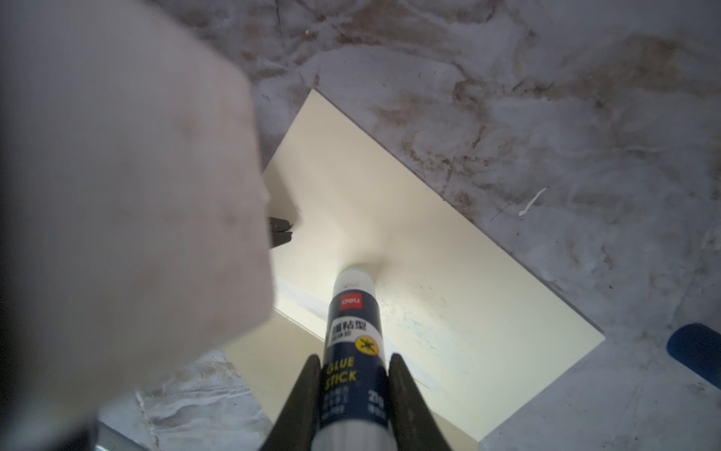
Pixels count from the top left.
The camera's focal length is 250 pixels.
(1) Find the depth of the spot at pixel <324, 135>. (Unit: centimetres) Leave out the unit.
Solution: 12.7
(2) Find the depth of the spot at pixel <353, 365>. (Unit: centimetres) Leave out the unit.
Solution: 8.5
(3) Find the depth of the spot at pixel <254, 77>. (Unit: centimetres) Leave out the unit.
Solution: 12.1
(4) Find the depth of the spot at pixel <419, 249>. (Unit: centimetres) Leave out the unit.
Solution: 14.3
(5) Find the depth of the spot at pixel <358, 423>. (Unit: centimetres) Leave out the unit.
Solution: 6.4
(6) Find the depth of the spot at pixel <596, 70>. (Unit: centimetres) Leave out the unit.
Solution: 11.9
